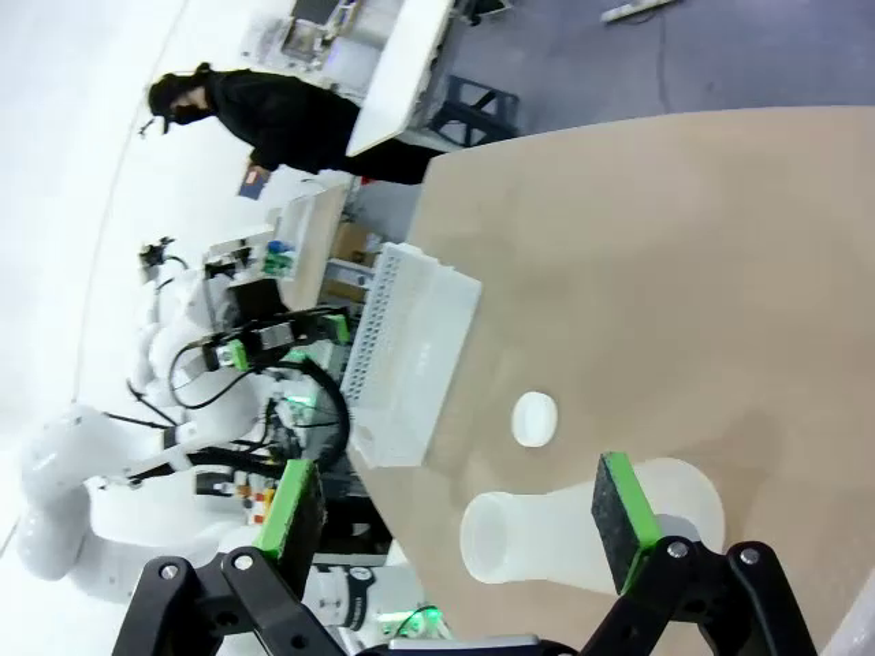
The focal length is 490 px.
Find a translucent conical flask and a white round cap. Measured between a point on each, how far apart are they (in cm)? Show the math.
Translucent conical flask: at (574, 539), depth ~ 23.3 cm
White round cap: at (536, 418), depth ~ 46.6 cm
Offset in the image plane ~ 3.4 cm
Depth offset = 46.6 - 23.3 = 23.3 cm
Total distance = sqrt(offset in the image plane**2 + depth offset**2) = sqrt(3.4**2 + 23.3**2) = 23.5 cm
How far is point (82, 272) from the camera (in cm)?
332.6
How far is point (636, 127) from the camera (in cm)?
43.4
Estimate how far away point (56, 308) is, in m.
3.27
